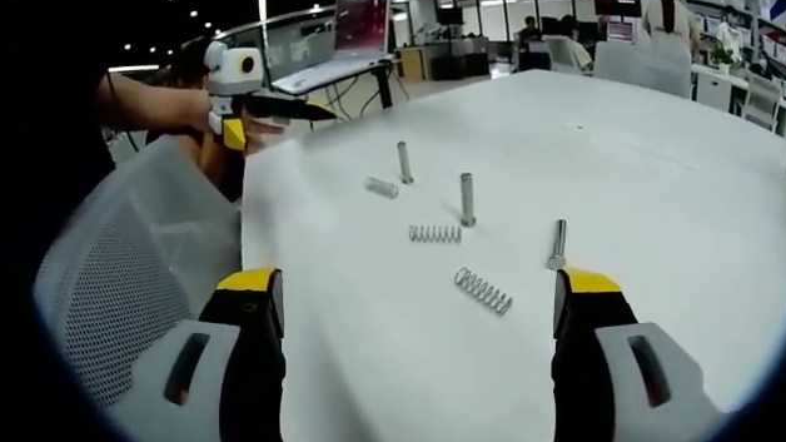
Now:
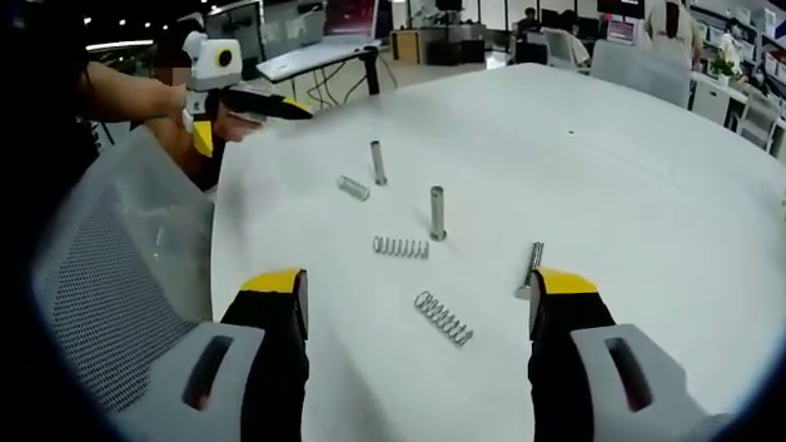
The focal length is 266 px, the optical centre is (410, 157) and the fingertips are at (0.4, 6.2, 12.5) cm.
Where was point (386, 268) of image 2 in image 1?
[421, 254]
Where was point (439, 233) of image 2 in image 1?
[469, 219]
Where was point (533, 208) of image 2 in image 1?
[553, 193]
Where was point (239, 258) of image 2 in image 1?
[272, 258]
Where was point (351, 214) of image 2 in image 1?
[381, 211]
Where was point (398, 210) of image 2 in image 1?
[427, 204]
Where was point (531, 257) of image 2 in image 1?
[557, 233]
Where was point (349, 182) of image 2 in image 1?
[377, 182]
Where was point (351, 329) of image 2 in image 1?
[392, 311]
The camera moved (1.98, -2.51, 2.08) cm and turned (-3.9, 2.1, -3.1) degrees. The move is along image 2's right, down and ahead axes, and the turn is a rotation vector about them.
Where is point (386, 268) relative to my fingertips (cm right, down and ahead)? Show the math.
Match in image 1: (421, 254)
Lens distortion: too large to triangulate
Depth by eye ≈ 22.4 cm
Right of the camera ≈ -2.2 cm
Down from the camera ≈ 10.0 cm
Offset = (right, down, depth) - fingertips = (-2.2, 10.0, 22.4) - (0.4, 6.2, 12.5) = (-2.6, 3.8, 9.9) cm
Between the fingers? no
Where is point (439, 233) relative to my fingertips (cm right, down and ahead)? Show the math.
Match in image 1: (469, 219)
Lens distortion: small
Without the rotation = (469, 219) rotated by (3.9, -2.1, 3.1) degrees = (455, 203)
Parallax in y = 203 - 233 = -30 px
Pixels from centre = 203 - 157 = 46 px
Depth = (focal length × move down - pixels from centre × move ahead) / parallax = (266 × (-2.51) - 46 × 2.08) / (-30) = (-667.66 - 95.68) / (-30) = -763.34 / (-30) = 25.4 cm
Right of the camera ≈ 2.9 cm
Down from the camera ≈ 7.6 cm
Offset = (right, down, depth) - fingertips = (2.9, 7.6, 25.4) - (0.4, 6.2, 12.5) = (2.5, 1.4, 12.9) cm
Between the fingers? no
